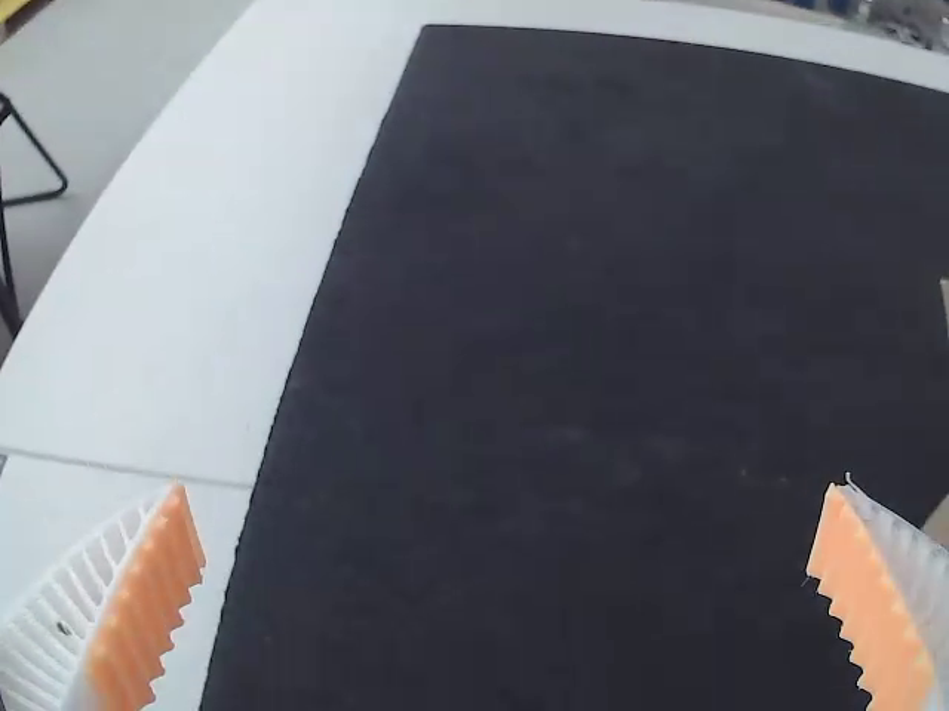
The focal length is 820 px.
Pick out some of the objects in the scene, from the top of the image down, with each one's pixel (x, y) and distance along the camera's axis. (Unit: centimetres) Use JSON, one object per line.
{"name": "black metal stand", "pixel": [11, 314], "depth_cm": 151.3}
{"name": "black mat", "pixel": [598, 332], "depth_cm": 54.7}

